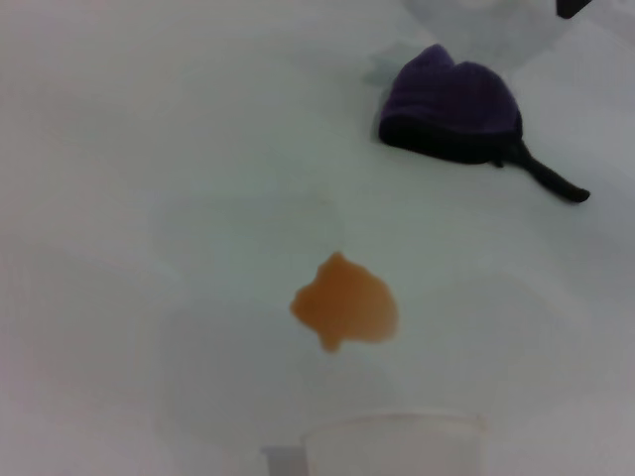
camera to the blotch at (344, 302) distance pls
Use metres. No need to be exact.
approximately 0.31 metres
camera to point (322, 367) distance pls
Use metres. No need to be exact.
approximately 0.29 metres
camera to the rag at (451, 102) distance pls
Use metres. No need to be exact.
approximately 0.39 metres
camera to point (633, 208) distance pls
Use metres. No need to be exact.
approximately 0.41 metres
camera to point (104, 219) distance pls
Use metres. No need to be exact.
approximately 0.31 metres
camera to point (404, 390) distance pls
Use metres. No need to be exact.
approximately 0.29 metres
